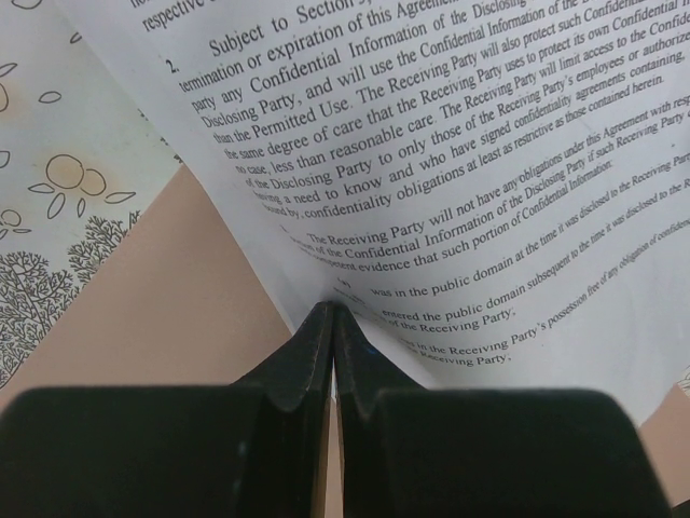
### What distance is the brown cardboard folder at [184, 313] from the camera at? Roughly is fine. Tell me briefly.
15 cm.

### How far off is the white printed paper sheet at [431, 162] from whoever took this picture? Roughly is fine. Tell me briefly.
The depth is 12 cm.

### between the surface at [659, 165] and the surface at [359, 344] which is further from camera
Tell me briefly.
It's the surface at [659, 165].

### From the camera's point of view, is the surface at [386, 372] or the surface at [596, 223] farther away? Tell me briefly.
the surface at [596, 223]

